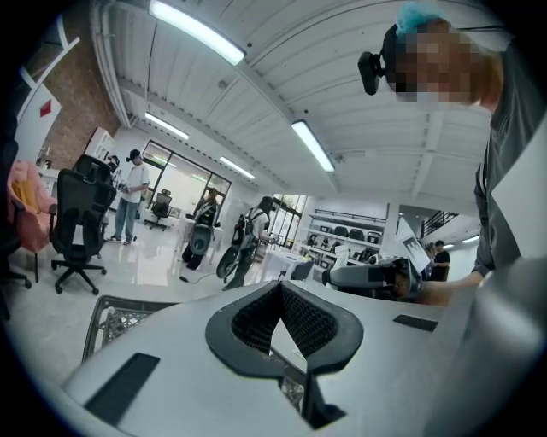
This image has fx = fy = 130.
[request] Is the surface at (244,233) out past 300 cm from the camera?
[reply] No.
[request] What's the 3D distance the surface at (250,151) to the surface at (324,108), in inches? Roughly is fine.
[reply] About 85 in.
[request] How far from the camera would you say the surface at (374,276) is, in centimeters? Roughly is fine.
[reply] About 14 cm.
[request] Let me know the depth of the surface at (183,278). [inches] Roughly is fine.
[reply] About 60 in.
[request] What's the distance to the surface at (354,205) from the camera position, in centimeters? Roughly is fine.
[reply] About 561 cm.
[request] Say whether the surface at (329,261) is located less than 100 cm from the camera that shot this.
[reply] No.
